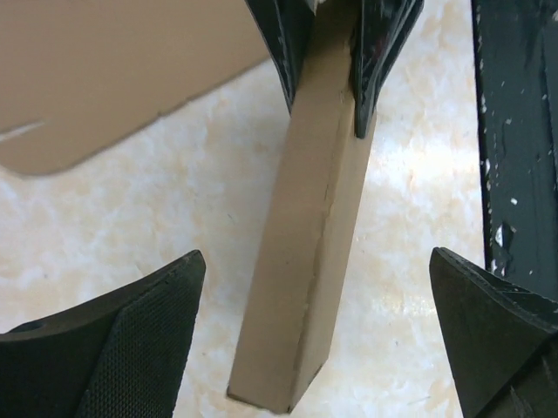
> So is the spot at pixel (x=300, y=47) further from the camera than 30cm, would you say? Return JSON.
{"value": false}
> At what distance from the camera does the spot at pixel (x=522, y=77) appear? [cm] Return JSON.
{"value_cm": 34.2}
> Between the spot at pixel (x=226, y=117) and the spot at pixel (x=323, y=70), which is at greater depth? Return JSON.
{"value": "spot at pixel (x=226, y=117)"}
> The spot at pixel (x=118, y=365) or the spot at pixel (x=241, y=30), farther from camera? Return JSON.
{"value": "spot at pixel (x=241, y=30)"}
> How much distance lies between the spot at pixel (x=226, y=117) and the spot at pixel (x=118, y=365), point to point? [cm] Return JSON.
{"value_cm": 31.5}
